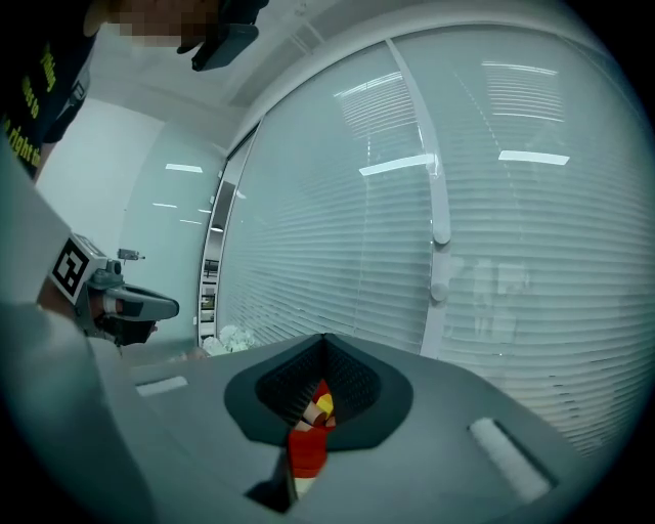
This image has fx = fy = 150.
- measured depth of pixel (337, 137): 44.0 cm
- depth reading for pixel (231, 322): 70.7 cm
- Euclidean pixel (226, 161)–pixel (373, 287): 219.7 cm
- pixel (373, 287) observed depth: 31.6 cm
- closer to camera (pixel (451, 303) vs pixel (226, 161)): Pixel (451, 303)
